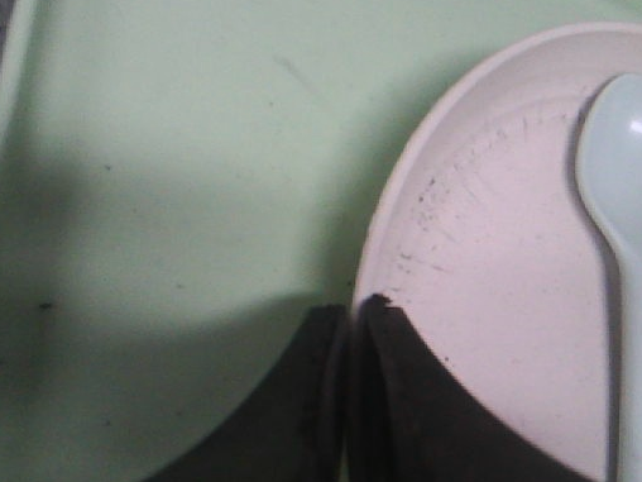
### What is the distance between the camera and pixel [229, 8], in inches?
5.7 in

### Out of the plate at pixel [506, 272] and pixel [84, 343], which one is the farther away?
the plate at pixel [506, 272]

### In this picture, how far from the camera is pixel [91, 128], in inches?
4.8 in

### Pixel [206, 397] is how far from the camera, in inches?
4.8 in

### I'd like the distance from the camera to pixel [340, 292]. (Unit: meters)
0.144 m

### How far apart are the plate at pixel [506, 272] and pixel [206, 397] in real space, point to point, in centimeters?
9.1 cm

